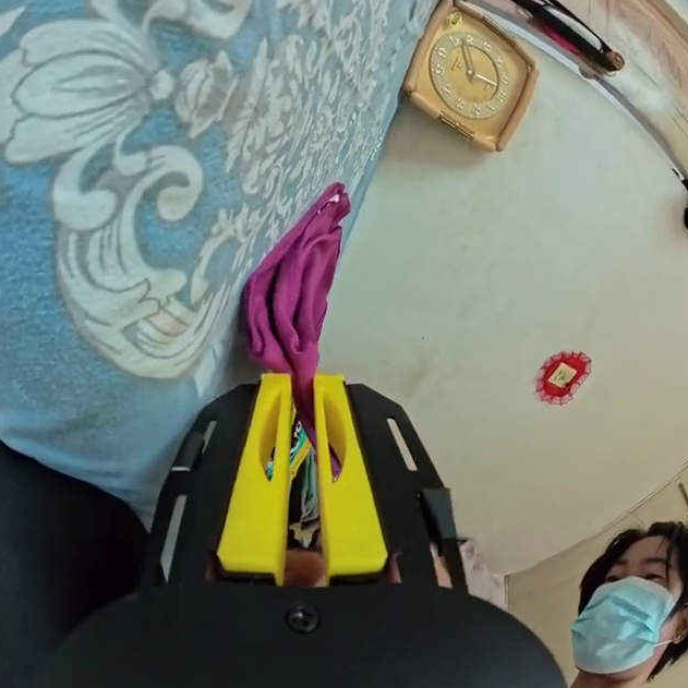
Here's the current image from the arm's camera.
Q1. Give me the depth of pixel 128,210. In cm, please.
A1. Roughly 7.1 cm.

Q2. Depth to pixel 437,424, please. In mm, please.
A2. I'd estimate 1745 mm.

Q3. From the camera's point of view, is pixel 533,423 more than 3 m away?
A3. No

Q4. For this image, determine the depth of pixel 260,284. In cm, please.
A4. Close to 24.0 cm.

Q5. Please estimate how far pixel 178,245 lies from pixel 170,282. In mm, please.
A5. Straight line: 15 mm.

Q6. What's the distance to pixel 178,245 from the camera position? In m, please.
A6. About 0.100 m from the camera.

